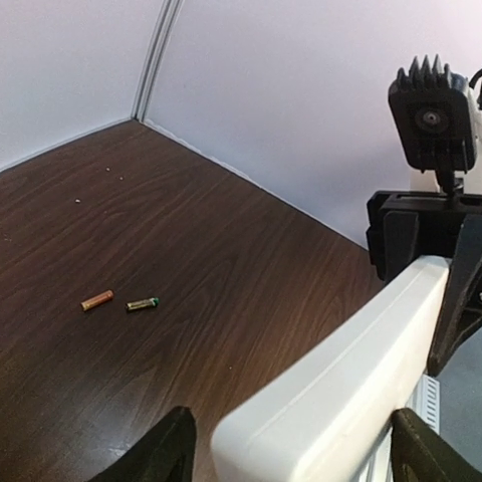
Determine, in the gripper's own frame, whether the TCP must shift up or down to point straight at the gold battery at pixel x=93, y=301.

Go down.

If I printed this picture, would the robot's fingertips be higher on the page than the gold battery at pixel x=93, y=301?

No.

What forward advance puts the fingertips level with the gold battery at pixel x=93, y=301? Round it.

Around 9 inches to go.

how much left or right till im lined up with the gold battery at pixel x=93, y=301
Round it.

Estimate: 9 inches left.

